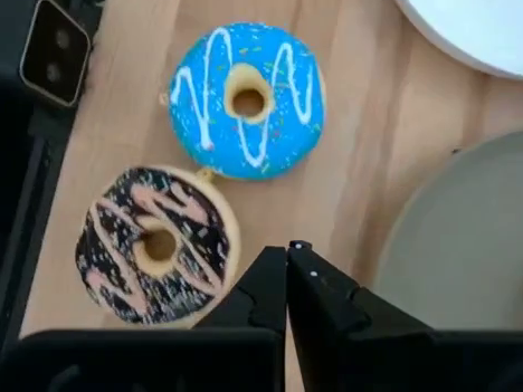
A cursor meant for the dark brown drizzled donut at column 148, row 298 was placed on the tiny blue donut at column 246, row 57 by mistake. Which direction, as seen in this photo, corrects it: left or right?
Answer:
left
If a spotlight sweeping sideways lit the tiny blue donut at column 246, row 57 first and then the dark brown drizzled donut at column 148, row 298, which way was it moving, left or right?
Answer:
left
